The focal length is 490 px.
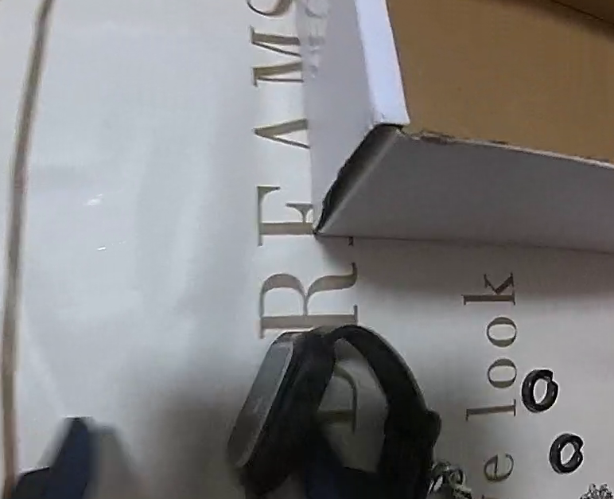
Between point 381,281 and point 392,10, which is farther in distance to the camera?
point 392,10

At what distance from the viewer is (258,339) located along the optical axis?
0.13m

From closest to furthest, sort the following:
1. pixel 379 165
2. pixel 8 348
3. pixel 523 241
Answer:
pixel 379 165, pixel 8 348, pixel 523 241

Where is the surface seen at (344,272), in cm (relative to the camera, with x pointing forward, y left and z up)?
(14.2, -1.1, -0.7)

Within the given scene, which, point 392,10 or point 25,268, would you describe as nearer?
point 25,268

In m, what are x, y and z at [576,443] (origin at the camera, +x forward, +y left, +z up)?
(0.144, -0.099, -0.062)

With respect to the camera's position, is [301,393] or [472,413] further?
[472,413]

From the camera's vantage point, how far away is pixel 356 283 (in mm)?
142

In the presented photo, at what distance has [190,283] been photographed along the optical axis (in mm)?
134

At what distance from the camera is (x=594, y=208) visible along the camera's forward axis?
0.364 feet

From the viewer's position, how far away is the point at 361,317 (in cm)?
14.0

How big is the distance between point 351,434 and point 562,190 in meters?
0.09

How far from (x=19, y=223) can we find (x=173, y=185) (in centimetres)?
4.9

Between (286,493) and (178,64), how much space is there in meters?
0.14

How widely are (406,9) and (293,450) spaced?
155 mm

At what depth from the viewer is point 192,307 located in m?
0.13

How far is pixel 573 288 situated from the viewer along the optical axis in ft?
0.51

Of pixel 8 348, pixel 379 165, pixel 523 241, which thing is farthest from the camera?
pixel 523 241

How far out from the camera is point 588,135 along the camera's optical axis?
17.0 cm

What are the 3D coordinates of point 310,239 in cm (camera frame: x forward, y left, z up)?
(14.3, -0.1, 0.3)

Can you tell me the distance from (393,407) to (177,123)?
0.341ft

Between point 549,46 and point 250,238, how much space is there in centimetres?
15.3

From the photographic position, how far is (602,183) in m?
0.09
